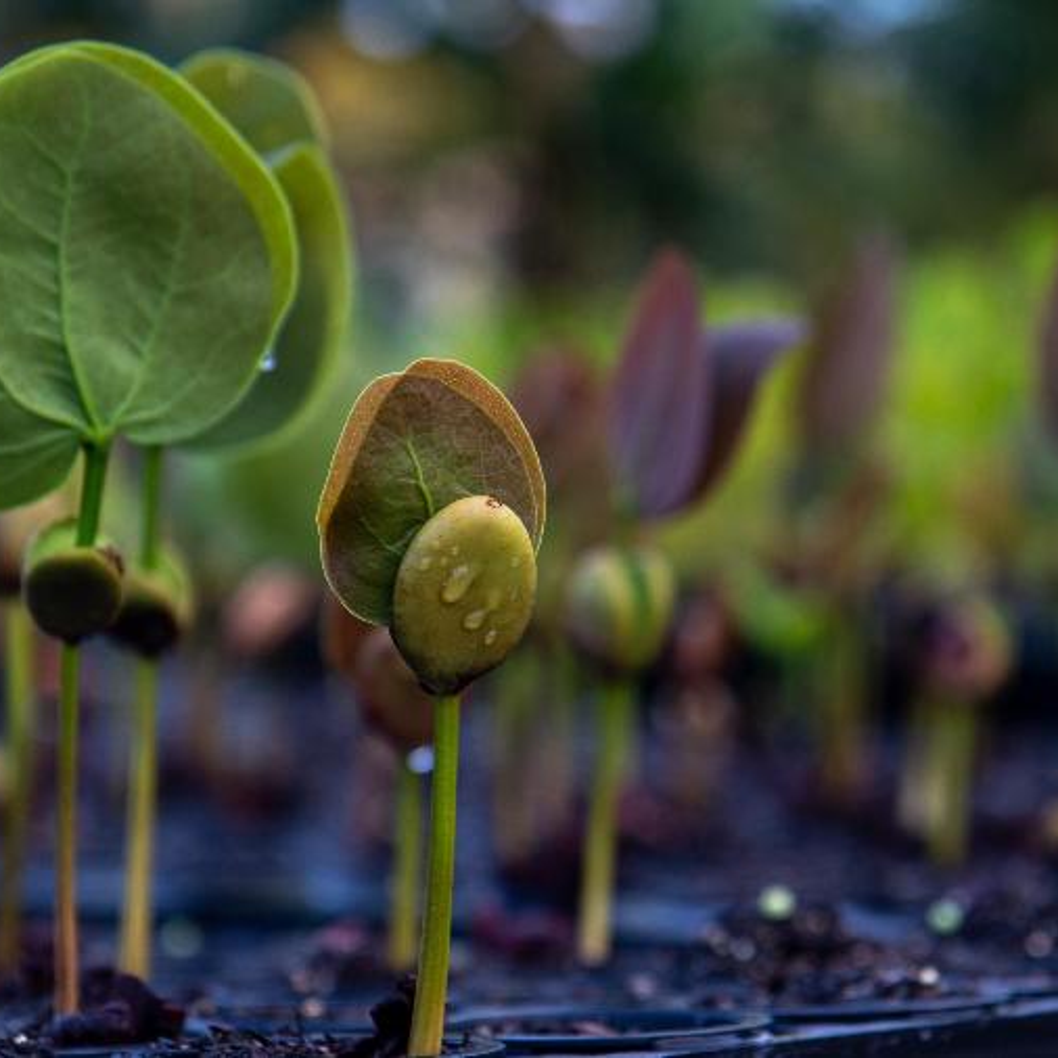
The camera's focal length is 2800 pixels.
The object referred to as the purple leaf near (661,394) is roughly 43 mm long.
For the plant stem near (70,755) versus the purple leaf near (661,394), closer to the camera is the plant stem.
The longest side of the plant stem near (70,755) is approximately 77 mm.
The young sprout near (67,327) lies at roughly 363 mm from the camera.
